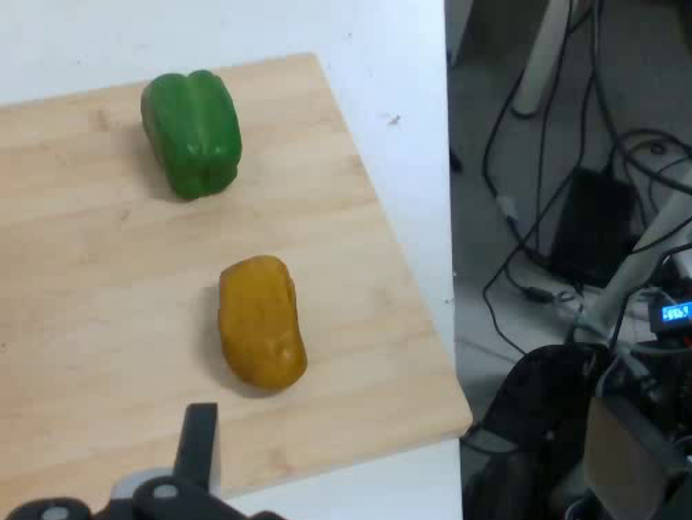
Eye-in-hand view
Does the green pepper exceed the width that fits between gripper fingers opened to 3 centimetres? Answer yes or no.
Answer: Yes.
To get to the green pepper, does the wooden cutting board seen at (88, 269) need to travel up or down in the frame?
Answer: Up.
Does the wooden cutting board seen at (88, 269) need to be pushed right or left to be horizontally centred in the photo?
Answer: Right.
